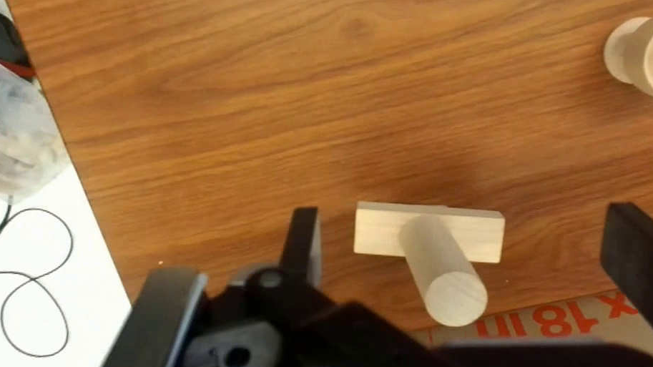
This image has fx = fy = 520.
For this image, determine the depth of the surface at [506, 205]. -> ~13.8in
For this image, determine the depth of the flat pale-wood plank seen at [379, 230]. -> ~12.5in
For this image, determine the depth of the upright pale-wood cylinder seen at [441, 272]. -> ~10.2in
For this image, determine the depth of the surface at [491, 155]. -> ~13.4in
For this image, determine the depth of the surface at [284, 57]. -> ~13.2in
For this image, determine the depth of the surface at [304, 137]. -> ~13.8in
